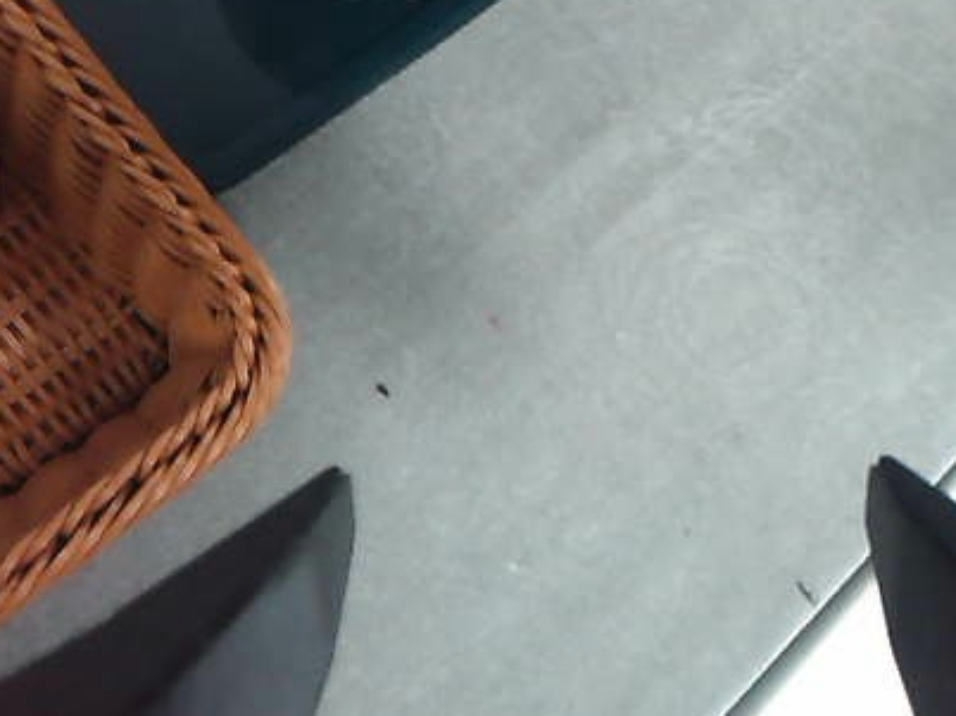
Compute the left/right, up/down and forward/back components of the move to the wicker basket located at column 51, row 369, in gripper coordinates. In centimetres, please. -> left 17.2 cm / down 8.3 cm / forward 19.0 cm
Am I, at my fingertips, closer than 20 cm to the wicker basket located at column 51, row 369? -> nope
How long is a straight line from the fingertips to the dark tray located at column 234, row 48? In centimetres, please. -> approx. 30.1 cm
